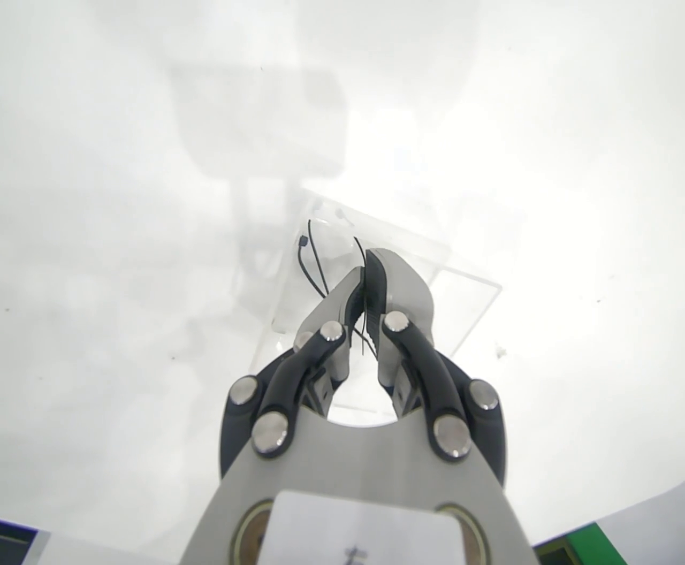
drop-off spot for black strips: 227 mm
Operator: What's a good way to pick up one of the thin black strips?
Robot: Pinch it gently between the fingertips.
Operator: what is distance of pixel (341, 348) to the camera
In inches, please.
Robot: 2.9
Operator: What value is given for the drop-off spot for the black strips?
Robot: The drop-off spot is given as 227 mm.
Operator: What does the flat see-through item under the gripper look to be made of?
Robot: Clear plastic.
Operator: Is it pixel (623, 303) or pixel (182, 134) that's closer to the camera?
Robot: pixel (182, 134)
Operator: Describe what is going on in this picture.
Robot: A grey and black two-fingered gripper reaches down over a bright white surface, with its fingertips close together. Beneath it are a transparent item and a few thin black strips, and a faint shadow falls on the surface nearby.
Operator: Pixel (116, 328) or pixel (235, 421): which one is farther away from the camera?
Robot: pixel (116, 328)
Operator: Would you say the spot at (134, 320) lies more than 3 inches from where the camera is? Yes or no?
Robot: Yes
